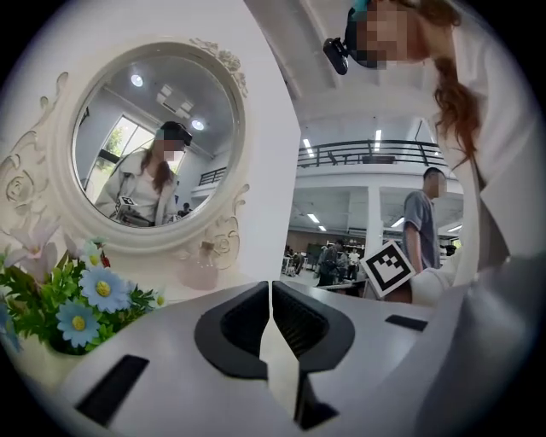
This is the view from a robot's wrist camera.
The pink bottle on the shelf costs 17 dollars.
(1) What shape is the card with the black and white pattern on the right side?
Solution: Square
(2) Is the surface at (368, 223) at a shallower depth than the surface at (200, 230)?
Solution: no
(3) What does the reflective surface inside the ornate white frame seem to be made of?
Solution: It seems to be made of mirrored glass.
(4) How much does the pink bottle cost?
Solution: 17 dollars
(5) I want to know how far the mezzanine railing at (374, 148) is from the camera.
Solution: 231.3 centimetres
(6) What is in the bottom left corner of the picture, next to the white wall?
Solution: A bunch of flowers
